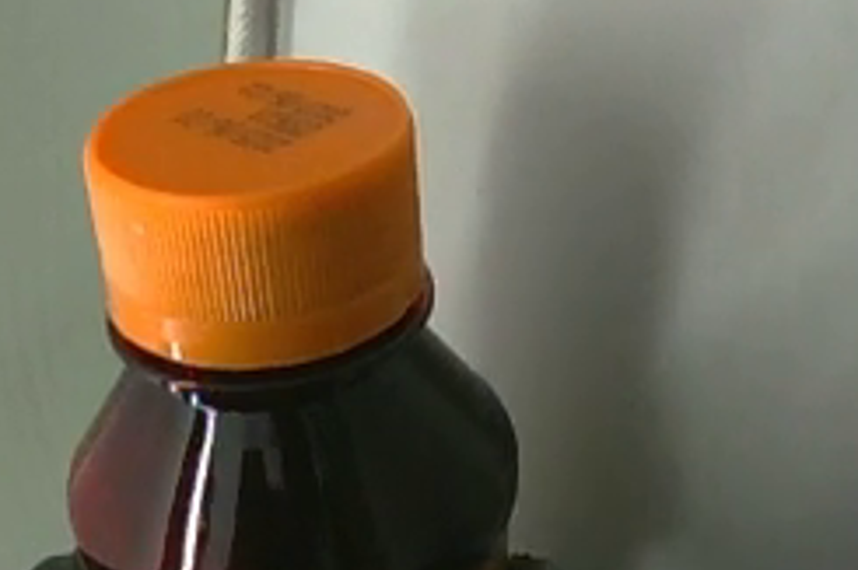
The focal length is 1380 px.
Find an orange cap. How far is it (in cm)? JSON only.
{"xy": [250, 187], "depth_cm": 10.9}
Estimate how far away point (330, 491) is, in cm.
12.2
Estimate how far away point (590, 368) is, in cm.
15.8
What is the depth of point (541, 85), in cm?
15.0
